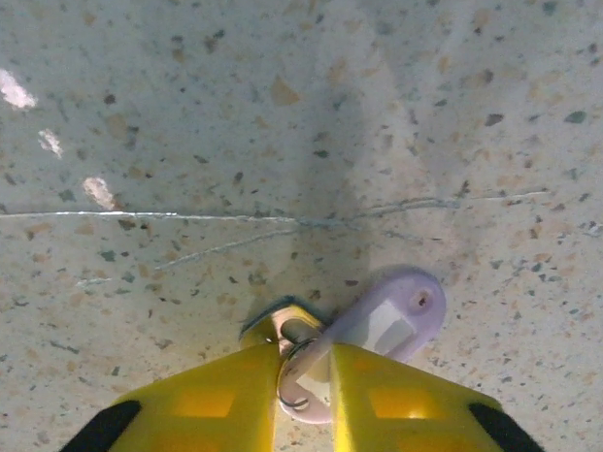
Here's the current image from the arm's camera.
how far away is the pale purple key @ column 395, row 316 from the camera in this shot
Its depth is about 9.3 centimeters.
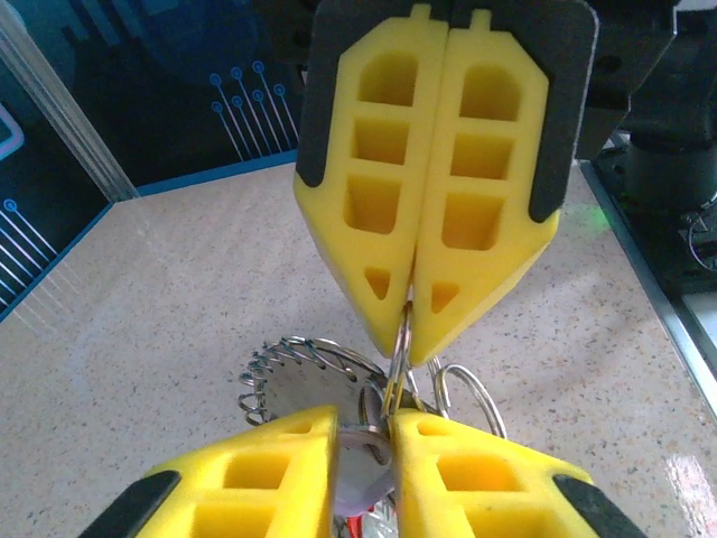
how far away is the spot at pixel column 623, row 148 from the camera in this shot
Its depth is about 43.3 centimeters.
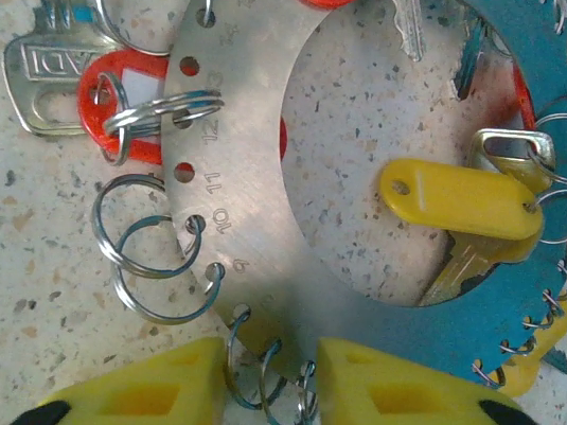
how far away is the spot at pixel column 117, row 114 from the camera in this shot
Its depth is about 8.1 centimeters.
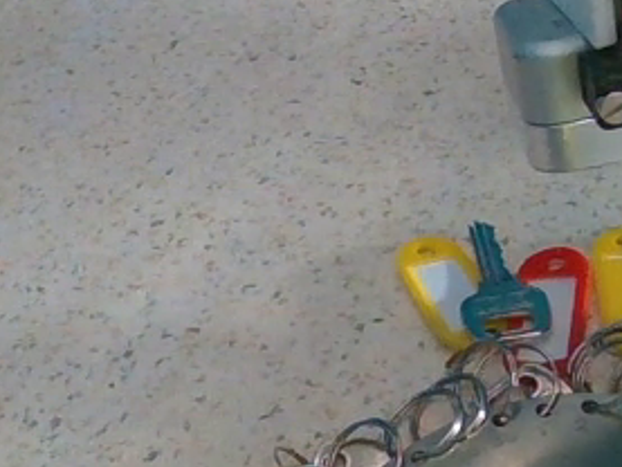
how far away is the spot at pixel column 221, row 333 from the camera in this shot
Its depth is about 26.7 centimeters.
